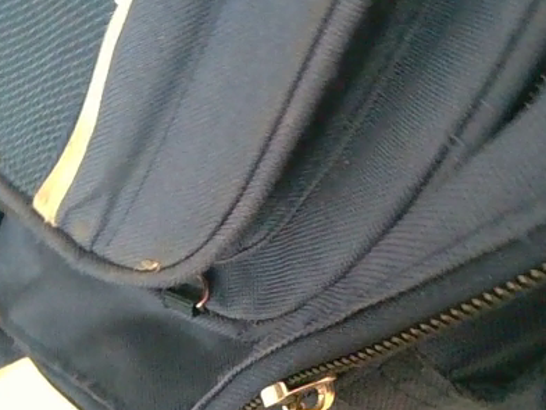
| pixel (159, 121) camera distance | 11 cm. |
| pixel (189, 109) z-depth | 10 cm. |
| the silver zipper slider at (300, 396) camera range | 10 cm. |
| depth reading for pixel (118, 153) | 11 cm. |
